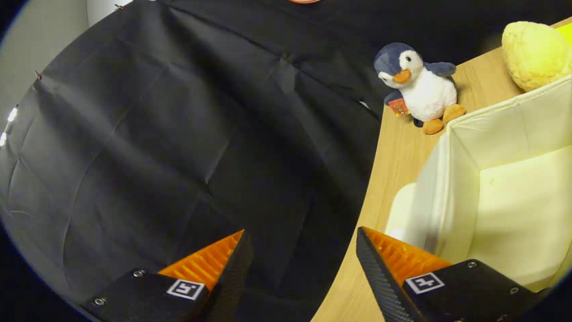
the wooden table @ (397, 160) or the plush penguin @ (421, 86) nearer camera: the plush penguin
depth to the point at (393, 164): 513 millimeters
range to the point at (455, 207): 180 millimeters
estimated depth of the point at (302, 229): 728 millimeters
the point at (485, 153) depth value: 215 millimeters
the point at (301, 265)–the plush penguin @ (421, 86) distance: 706 millimeters
